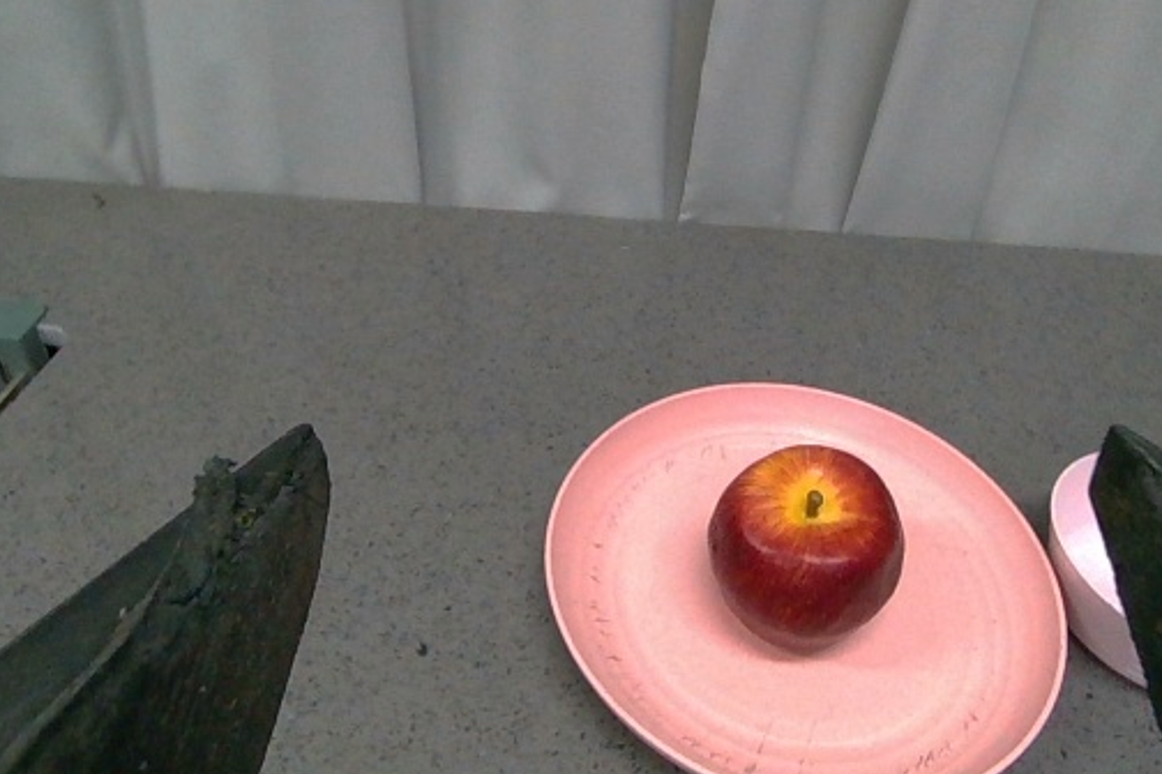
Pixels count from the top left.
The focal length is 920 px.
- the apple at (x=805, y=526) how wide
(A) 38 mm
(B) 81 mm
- B
